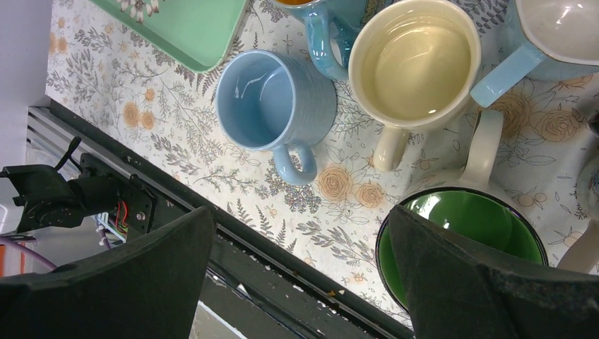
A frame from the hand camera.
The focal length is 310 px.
1. For a time-of-flight sensor at the lens, would the blue-handled mug at (x=333, y=18) or the light blue mug at (x=275, y=94) return its echo later? Answer the light blue mug at (x=275, y=94) or the blue-handled mug at (x=333, y=18).
the light blue mug
2. If the robot pushed the cream mug at (x=414, y=59) sideways toward the light blue mug at (x=275, y=94), would it push to the left or right, as seen by the camera?
left
3. Which border of the image, left or right, is nearer to the cream mug at (x=414, y=59)?
right
